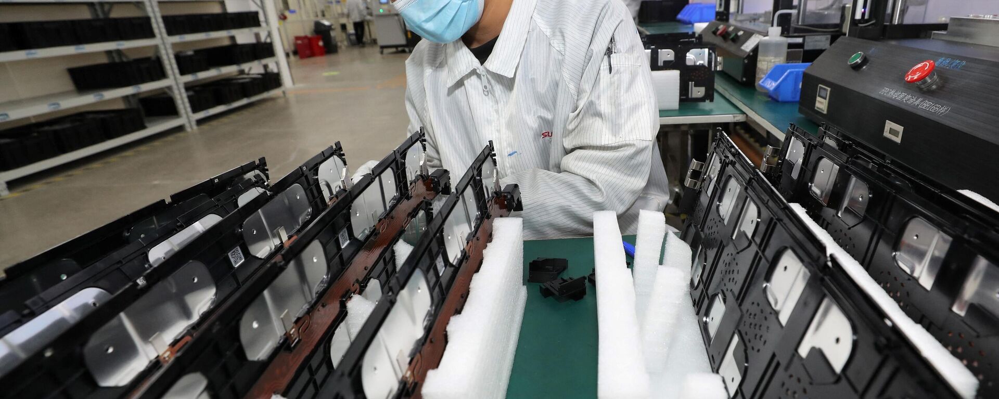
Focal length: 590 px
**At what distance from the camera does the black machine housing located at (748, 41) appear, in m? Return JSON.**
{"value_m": 2.10}

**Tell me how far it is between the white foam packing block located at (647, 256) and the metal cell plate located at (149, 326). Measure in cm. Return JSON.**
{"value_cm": 64}

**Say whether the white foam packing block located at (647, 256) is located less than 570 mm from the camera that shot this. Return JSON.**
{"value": false}

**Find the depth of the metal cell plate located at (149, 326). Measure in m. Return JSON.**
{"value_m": 0.65}

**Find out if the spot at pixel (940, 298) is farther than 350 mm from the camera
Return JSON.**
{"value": true}

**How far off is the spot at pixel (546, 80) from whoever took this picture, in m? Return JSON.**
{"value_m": 1.29}

